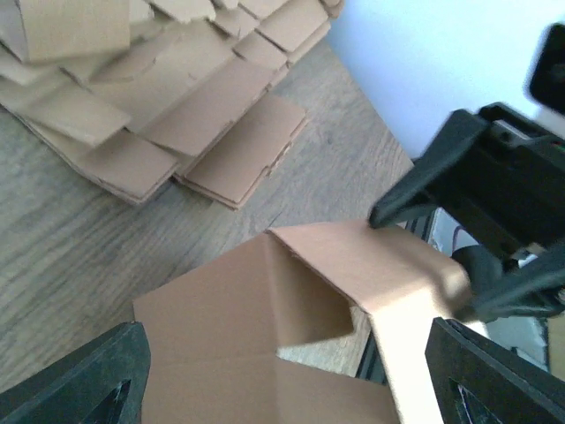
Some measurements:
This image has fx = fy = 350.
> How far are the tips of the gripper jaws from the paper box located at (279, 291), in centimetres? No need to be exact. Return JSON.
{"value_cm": 4}
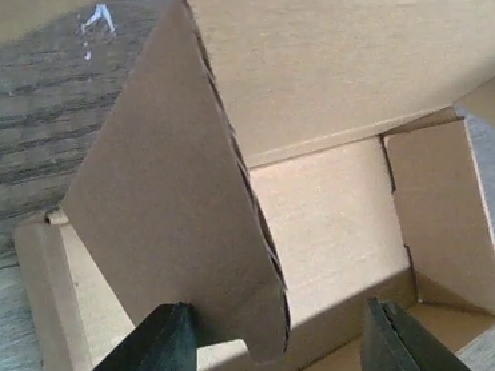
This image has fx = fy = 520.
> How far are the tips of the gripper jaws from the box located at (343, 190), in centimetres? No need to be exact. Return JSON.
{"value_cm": 16}
